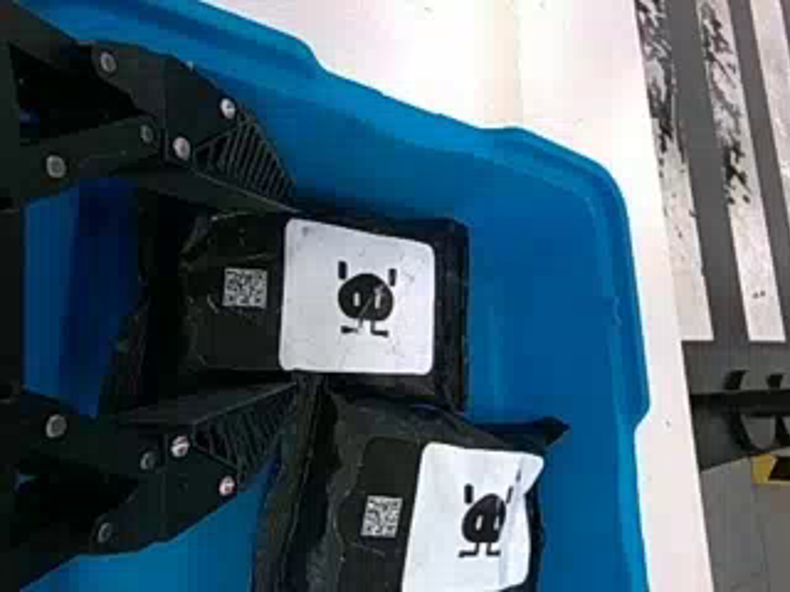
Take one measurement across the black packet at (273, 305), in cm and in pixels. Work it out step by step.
True span ≈ 12.2 cm
Opposite edges: (141, 303), (464, 310)
Apparent span = √((464 − 141)² + (310 − 303)²) = 323 px
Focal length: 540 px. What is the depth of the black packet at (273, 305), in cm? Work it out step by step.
Distance = focal length × true span ÷ apparent span = 540 × 12.2 ÷ 323 = 20.4 cm
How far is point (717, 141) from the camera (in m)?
2.397
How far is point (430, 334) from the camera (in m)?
0.221
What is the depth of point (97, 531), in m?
0.103
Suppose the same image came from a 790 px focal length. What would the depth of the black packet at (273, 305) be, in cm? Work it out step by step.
Distance = focal length × true span ÷ apparent span = 790 × 12.2 ÷ 323 = 29.8 cm
